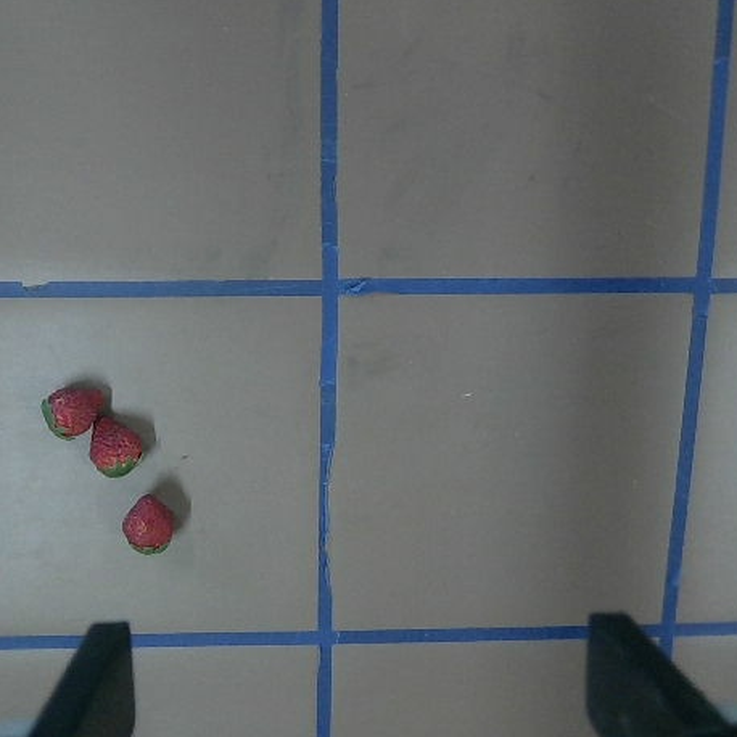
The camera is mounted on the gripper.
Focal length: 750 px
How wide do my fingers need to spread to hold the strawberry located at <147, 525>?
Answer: 3.1 cm
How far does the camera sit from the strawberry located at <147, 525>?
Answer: 46.0 cm
